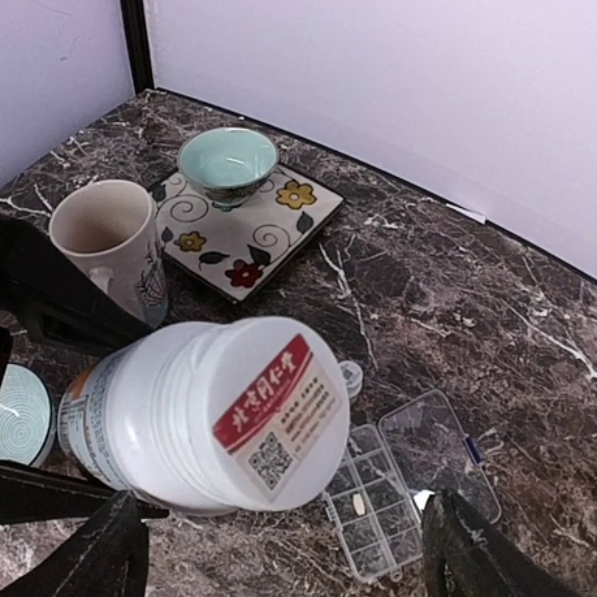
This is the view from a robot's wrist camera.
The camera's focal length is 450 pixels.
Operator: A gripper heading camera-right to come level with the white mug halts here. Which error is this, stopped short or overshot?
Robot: overshot
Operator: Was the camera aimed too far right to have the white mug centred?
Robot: yes
